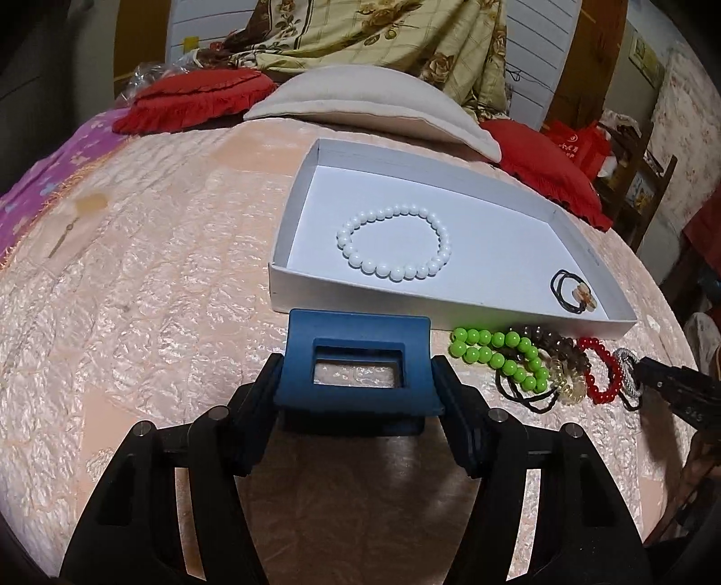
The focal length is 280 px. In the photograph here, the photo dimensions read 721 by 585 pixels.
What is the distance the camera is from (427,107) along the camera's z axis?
36.4 cm

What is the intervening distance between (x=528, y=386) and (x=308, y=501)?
0.135 metres

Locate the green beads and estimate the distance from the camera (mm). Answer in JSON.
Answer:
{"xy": [500, 360], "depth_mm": 143}

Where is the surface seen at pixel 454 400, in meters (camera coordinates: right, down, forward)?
(0.034, 0.036, 0.086)

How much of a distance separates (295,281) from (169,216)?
144 millimetres

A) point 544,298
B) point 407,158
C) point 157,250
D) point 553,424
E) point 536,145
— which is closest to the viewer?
point 553,424

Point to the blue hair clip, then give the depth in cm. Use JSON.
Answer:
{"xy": [356, 360], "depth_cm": 12.9}

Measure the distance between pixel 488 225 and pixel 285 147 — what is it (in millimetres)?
258

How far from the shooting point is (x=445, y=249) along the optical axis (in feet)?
0.689

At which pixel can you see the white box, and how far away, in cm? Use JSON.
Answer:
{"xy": [451, 315], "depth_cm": 14.3}

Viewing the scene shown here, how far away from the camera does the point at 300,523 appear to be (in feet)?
0.264

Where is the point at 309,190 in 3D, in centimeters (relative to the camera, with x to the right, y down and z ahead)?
(-4.3, -9.6, 24.0)

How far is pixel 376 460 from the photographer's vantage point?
0.105 metres

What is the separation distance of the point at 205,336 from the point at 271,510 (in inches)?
3.57

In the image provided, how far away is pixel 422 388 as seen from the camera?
10.3 centimetres

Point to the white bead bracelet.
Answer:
(394, 241)

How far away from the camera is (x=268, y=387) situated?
9.3cm

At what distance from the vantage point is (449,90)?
0.778 m

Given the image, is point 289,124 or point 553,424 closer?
point 553,424

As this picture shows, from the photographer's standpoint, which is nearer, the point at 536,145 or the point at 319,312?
the point at 319,312

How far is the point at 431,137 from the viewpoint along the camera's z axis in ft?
1.326
